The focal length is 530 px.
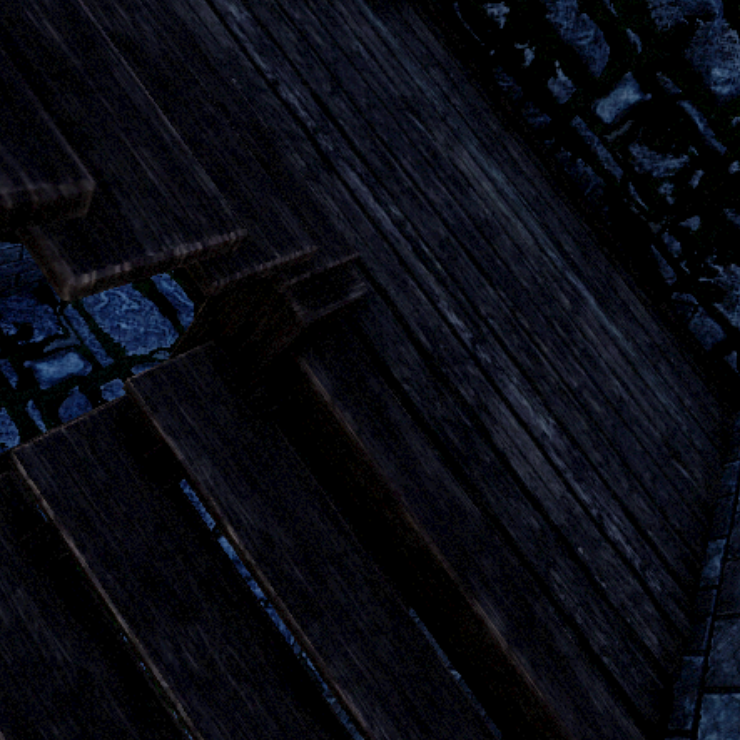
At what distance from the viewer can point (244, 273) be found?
4.04 feet

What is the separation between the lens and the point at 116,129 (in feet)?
3.14

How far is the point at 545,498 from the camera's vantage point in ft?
7.40

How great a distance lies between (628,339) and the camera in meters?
3.35

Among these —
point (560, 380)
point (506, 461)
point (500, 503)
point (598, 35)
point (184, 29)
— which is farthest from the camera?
point (598, 35)

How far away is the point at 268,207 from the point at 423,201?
1.56m

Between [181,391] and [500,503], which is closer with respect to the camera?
[181,391]

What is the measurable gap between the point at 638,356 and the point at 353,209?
2109mm

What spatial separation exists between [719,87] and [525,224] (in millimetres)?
1478

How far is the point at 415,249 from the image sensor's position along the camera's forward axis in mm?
2510

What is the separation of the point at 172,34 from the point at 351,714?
87.1 inches

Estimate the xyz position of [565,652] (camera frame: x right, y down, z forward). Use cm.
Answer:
(68, 97, 189)

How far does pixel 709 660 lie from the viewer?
2197 millimetres

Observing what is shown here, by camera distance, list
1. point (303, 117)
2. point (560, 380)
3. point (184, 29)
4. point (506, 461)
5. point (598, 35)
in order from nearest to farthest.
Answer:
point (184, 29) → point (506, 461) → point (303, 117) → point (560, 380) → point (598, 35)

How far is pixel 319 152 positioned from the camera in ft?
7.98

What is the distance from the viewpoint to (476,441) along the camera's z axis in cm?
217

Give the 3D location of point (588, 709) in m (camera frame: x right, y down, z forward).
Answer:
(0.73, 1.12, 1.84)

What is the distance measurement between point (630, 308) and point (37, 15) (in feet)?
11.7

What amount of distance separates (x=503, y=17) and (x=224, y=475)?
381cm

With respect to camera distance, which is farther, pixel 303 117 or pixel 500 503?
pixel 303 117

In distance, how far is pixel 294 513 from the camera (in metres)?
1.82

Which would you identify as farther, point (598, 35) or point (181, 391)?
point (598, 35)

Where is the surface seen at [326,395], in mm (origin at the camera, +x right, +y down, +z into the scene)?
(-142, 77, 1806)
